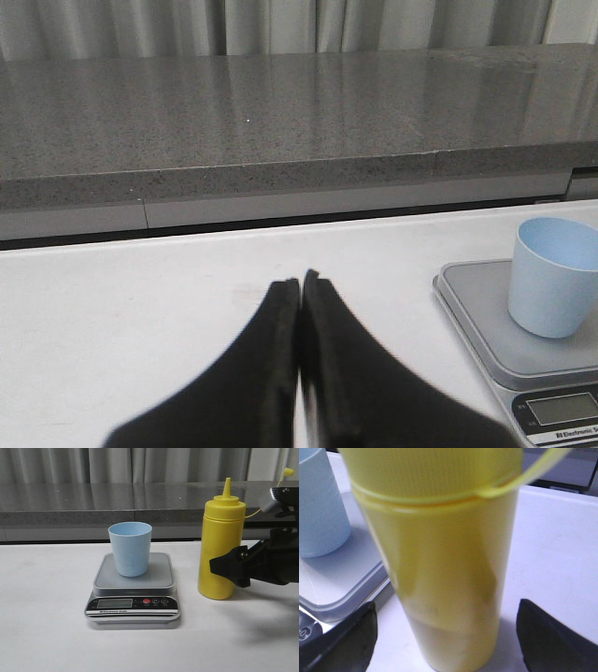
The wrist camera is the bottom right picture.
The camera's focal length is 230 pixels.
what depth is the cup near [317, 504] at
Estimated at 18.0 cm.
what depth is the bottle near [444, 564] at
Estimated at 8.9 cm.
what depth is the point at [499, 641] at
Estimated at 18.2 cm.
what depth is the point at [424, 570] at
Estimated at 9.3 cm.
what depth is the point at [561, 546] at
Estimated at 25.1 cm.
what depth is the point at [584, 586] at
Estimated at 21.2 cm.
